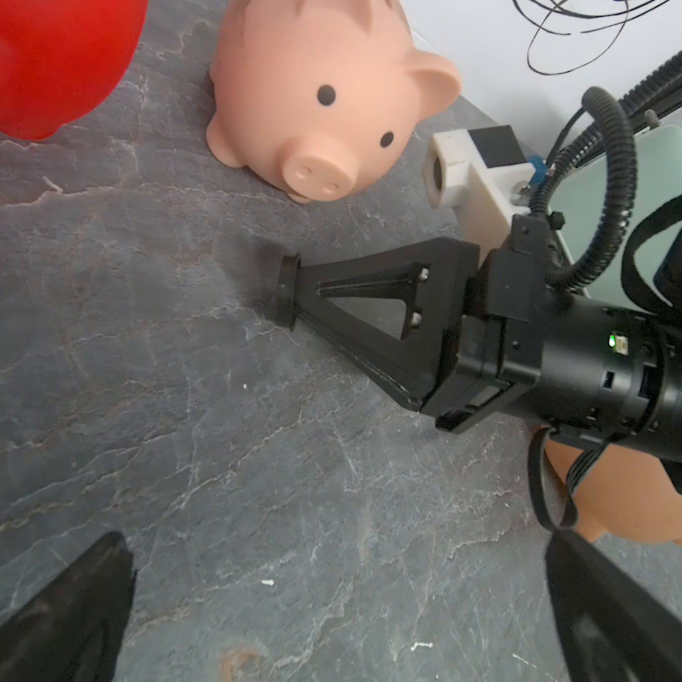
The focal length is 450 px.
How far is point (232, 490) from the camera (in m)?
0.18
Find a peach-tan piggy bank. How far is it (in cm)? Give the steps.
Position in the image: (326, 86)
Edge pixels: (231, 2), (397, 158)
Size in pixels = sqrt((397 - 231)^2 + (158 - 2)^2) = 228 px
Real size ≈ 10.0 cm
Depth = focal length * real size / size in pixels = 450 * 10.0 / 228 = 19.7 cm
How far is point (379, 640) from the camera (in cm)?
19.7
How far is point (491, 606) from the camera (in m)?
0.25
